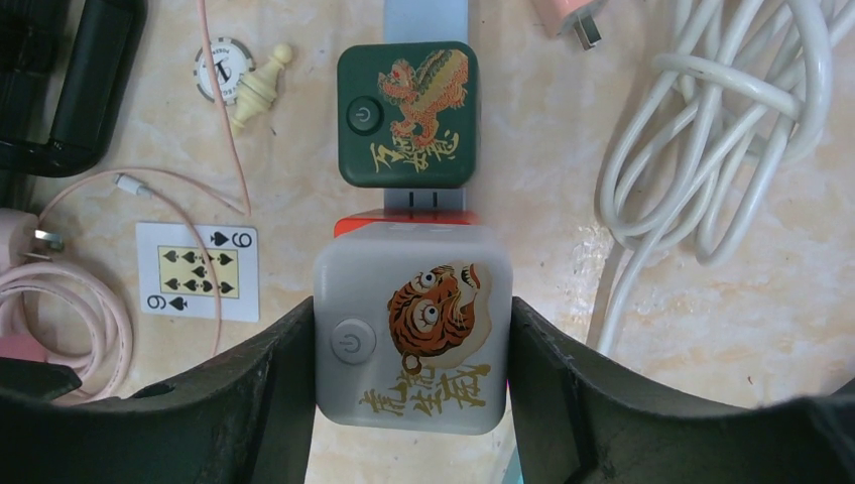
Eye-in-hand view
> How far must I push the gripper forward so the fingertips line up with the card?
The card is 0.088 m ahead.
> What left-right shift would put the TCP in line with the green cube?
Close to 0.004 m to the left.
> In this picture, how far from the camera is the green cube?
Approximately 0.169 m.
> Sideways move to line up with the card, please.
I'd say 0.166 m to the left.
